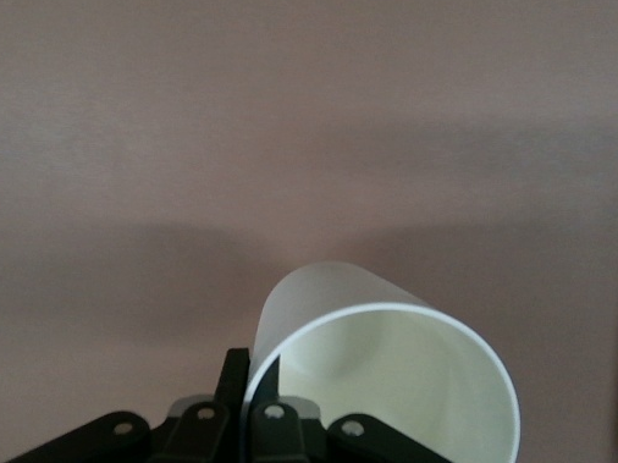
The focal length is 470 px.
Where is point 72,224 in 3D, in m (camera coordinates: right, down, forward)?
(-0.144, -0.004, 0.279)

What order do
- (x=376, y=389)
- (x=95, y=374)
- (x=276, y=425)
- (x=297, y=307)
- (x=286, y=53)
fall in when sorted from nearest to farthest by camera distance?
(x=276, y=425)
(x=297, y=307)
(x=376, y=389)
(x=286, y=53)
(x=95, y=374)

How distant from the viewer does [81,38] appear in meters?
0.261

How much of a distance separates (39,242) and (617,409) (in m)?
0.386

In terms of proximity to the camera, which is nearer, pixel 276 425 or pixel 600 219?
pixel 276 425

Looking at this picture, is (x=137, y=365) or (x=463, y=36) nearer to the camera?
(x=463, y=36)

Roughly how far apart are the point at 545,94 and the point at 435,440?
0.214m

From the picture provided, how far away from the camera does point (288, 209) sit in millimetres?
287

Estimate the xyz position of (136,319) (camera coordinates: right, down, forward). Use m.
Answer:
(-0.108, 0.055, 0.292)

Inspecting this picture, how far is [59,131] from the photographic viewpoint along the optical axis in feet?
0.882

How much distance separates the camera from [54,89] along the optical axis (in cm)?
26.4

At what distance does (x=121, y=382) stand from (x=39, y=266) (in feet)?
0.293

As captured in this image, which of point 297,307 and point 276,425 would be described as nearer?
point 276,425

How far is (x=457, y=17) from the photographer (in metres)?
0.275

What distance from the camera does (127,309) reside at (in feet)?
0.953

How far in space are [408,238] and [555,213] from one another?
9.2 centimetres

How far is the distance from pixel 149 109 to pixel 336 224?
0.131 meters

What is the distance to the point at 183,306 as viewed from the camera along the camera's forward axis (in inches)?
11.52

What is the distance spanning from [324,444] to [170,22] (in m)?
0.241

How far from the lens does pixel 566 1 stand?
0.911 ft

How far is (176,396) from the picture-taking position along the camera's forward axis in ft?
0.993

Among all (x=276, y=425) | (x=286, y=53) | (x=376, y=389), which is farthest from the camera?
(x=286, y=53)

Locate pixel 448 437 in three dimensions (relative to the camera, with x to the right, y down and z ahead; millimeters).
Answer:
(49, 73, 172)
